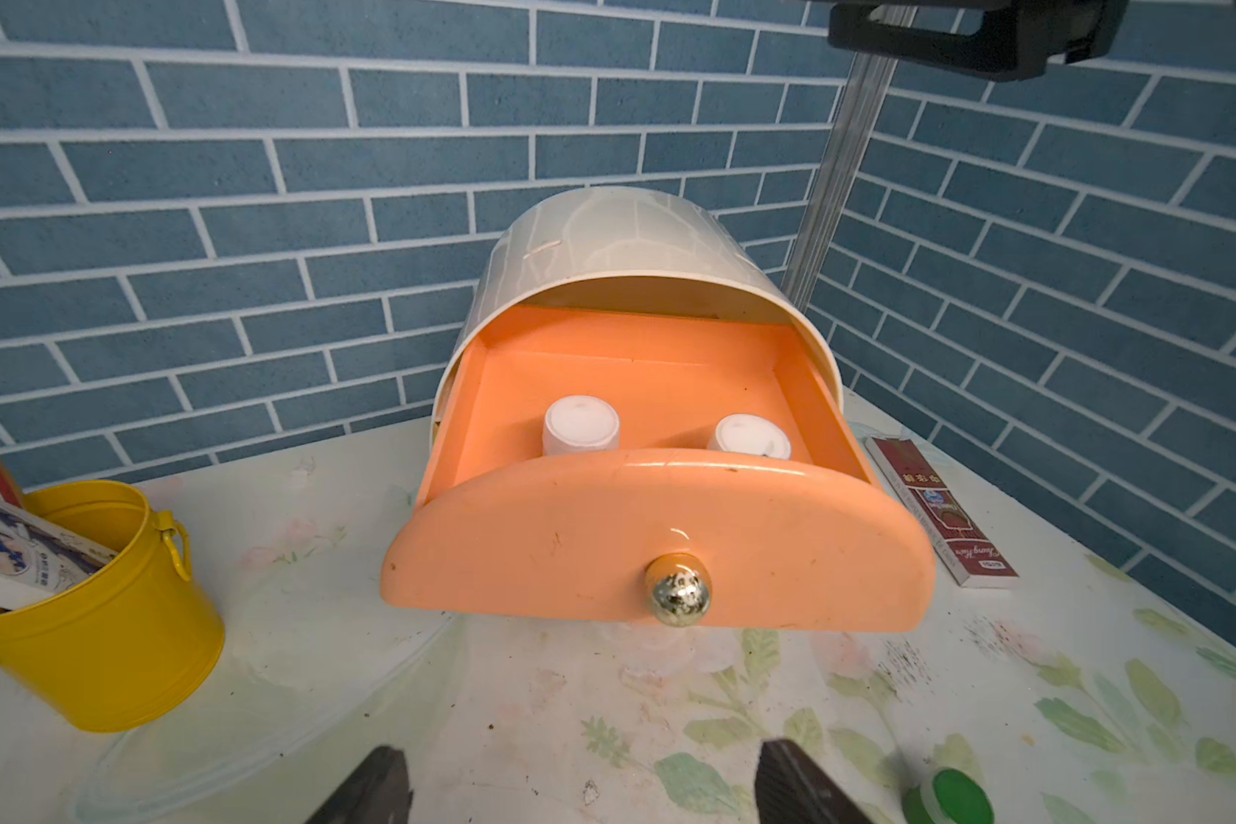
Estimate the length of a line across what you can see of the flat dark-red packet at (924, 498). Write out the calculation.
True size ≈ 19.2 cm
Edge pixels: (875, 436), (994, 587)
Size in the image = √((994 - 875)² + (587 - 436)²) = 192 px
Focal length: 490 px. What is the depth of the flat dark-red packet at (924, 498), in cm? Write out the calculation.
Depth = focal length × true size / size in the image = 490 × 19.2 / 192 = 49.0 cm
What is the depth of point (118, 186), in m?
0.355
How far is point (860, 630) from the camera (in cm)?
19.6
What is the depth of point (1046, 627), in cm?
42.6
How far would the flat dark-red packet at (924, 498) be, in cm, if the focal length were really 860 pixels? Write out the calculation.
Depth = focal length × true size / size in the image = 860 × 19.2 / 192 = 86.0 cm
